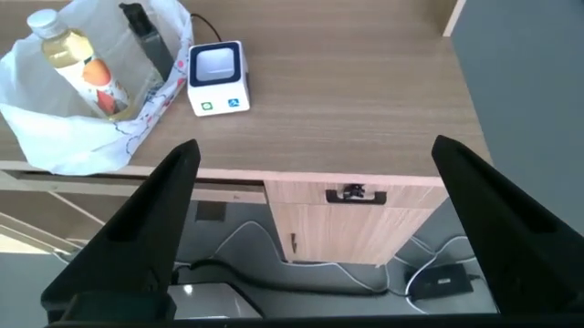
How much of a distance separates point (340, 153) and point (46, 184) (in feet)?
1.994

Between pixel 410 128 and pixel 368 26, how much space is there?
0.298m

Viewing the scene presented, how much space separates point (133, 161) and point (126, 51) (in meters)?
0.258

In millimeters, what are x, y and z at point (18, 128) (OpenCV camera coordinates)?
(-371, -48, 405)

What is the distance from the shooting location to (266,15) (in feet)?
2.334

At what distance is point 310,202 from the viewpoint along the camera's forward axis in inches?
23.89

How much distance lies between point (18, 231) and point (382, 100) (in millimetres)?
1168

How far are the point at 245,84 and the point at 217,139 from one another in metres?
0.105

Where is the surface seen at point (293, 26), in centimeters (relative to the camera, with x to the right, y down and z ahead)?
(0.6, -31.1, 68.0)

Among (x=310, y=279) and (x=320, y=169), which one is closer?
(x=320, y=169)

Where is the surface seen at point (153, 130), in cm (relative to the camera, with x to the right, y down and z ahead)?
(-24.0, -5.7, 52.2)

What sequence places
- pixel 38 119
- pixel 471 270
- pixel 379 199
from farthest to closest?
pixel 471 270
pixel 379 199
pixel 38 119

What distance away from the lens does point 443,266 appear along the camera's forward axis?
3.460 feet

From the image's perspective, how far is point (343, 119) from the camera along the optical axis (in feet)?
1.700

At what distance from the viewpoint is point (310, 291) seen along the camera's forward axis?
1.070 m

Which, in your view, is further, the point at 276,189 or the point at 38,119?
the point at 276,189

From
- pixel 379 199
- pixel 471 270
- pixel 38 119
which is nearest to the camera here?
pixel 38 119

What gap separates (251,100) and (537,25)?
2008 mm

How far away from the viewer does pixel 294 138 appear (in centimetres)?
50.2

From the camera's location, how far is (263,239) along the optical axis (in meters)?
1.172

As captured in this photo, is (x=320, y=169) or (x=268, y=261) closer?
(x=320, y=169)

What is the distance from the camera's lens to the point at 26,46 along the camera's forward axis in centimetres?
42.8

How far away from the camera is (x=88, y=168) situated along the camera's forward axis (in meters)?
0.474
